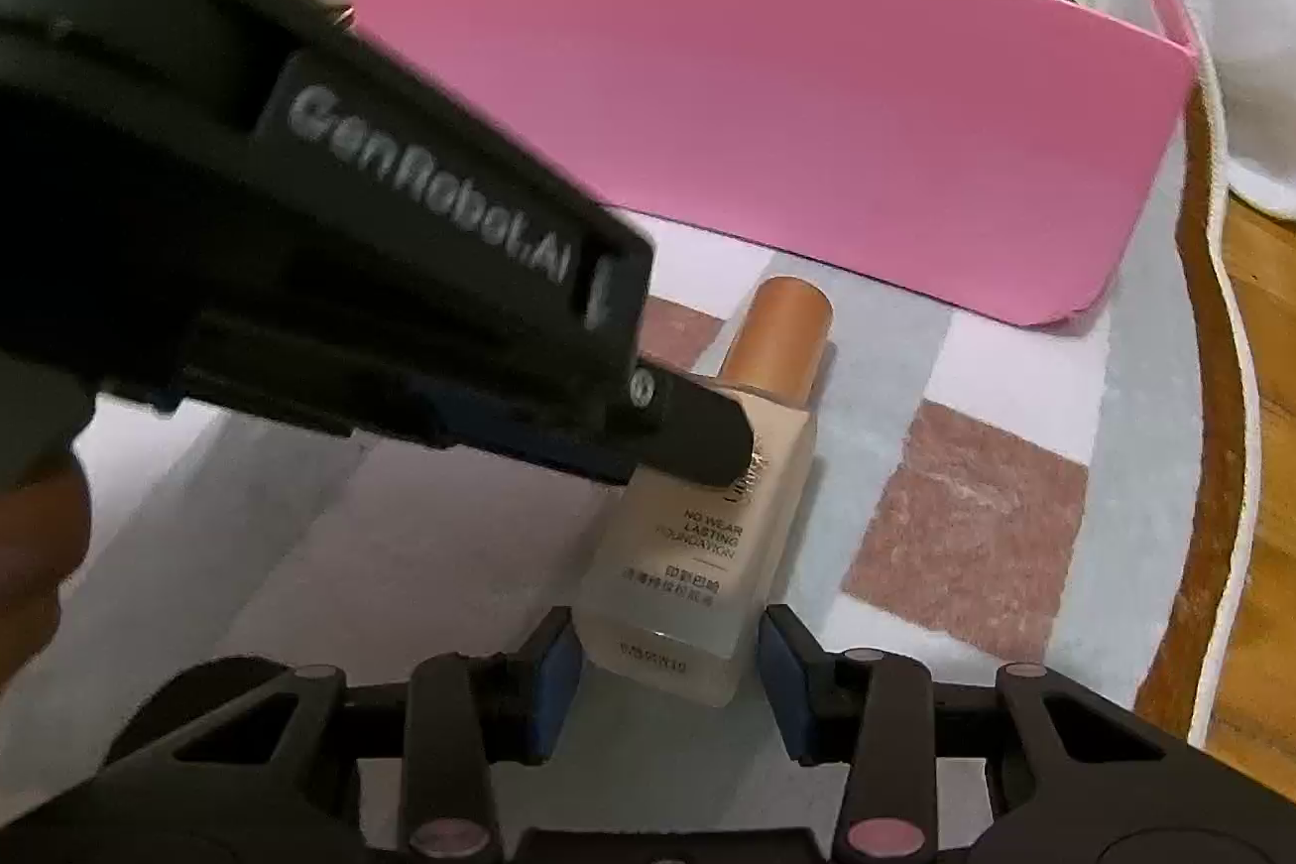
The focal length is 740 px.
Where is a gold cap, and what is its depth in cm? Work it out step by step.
Pixel: (776, 350)
Edge pixels: (742, 325), (823, 351)
Size in pixels = √((823 − 742)² + (351 − 325)²) = 85 px
Real size ≈ 2.2 cm
Distance = focal length × real size / size in pixels = 740 × 2.2 / 85 = 19.2 cm
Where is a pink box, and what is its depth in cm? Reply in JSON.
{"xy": [782, 46], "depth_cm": 18.0}
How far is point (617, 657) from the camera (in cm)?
13.9
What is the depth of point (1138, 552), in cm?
17.6
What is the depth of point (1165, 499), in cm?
18.5
